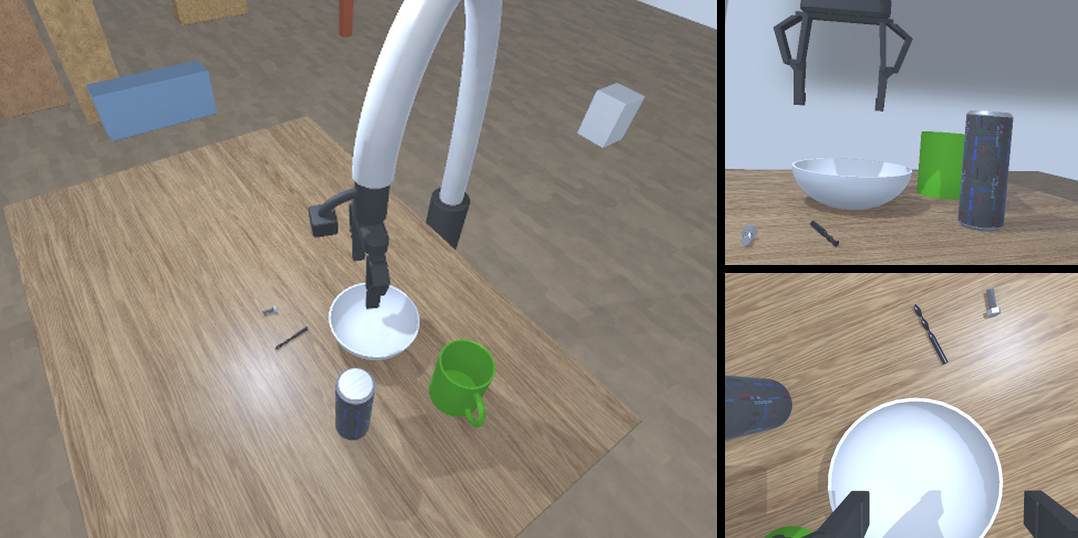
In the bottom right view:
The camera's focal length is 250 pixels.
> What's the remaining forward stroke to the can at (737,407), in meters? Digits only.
0.044
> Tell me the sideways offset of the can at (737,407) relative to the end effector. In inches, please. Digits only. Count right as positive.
-6.0
